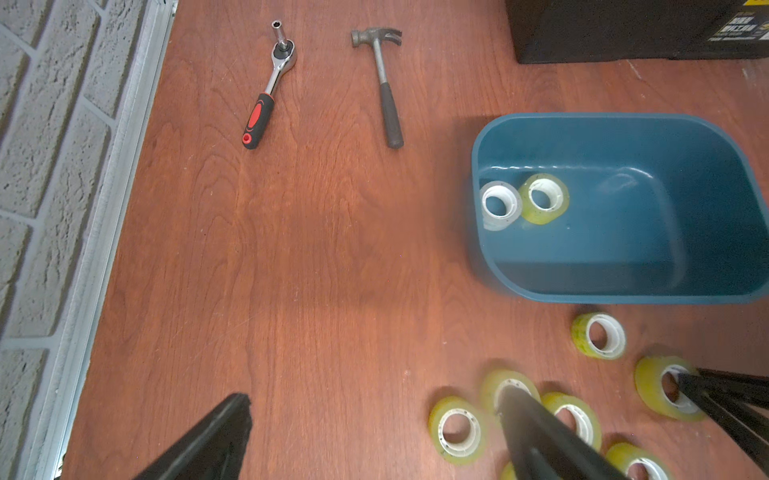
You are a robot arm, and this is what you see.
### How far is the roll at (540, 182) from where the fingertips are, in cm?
28.1 cm

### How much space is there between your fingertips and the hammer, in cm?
40.3 cm

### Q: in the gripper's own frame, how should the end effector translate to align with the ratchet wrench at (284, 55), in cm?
left: 12.1 cm, up: 13.7 cm

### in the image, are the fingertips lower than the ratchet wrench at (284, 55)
yes

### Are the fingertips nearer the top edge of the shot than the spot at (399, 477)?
yes

